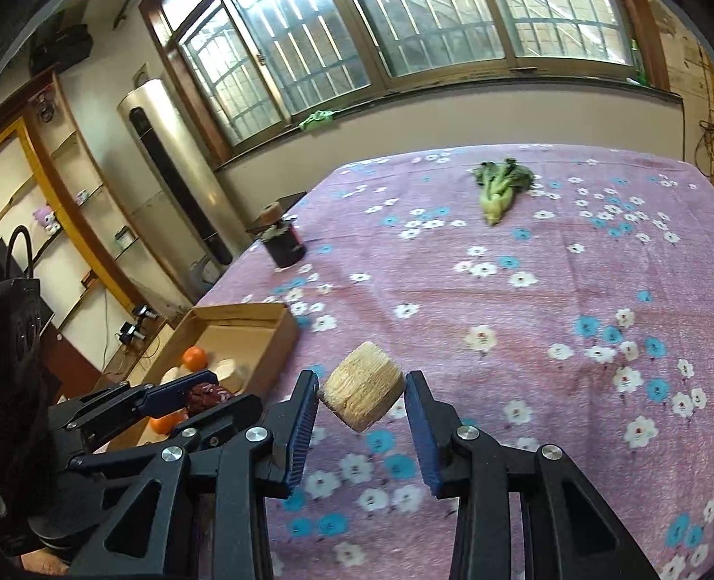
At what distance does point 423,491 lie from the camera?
0.497 ft

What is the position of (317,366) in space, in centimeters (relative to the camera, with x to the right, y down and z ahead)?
(-3.7, 7.2, 26.6)

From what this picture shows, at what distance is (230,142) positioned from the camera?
184.7cm

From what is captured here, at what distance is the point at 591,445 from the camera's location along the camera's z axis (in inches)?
4.79

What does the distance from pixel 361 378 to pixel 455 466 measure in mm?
52

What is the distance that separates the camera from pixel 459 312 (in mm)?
250

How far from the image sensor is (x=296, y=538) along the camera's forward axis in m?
0.147

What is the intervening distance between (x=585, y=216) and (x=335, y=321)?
1.105ft

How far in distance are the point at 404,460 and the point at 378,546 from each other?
0.064 metres

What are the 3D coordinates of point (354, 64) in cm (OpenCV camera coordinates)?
(-1.7, -120.8, 121.2)

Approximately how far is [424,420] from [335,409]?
0.038m

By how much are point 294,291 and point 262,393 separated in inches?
6.29

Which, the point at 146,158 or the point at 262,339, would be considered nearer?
the point at 262,339

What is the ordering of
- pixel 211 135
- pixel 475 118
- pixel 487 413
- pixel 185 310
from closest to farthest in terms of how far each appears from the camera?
pixel 487 413, pixel 475 118, pixel 211 135, pixel 185 310

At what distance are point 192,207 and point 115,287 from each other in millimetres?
783

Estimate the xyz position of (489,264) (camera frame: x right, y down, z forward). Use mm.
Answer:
(137, -27, 281)

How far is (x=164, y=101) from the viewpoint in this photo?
1284 mm

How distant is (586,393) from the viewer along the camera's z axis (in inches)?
5.79

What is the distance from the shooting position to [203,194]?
167.8cm

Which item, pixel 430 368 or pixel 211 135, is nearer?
pixel 430 368

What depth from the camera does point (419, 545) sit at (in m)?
0.124

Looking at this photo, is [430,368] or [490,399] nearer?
[490,399]

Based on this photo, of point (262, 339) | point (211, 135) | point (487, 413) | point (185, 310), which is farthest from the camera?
point (185, 310)
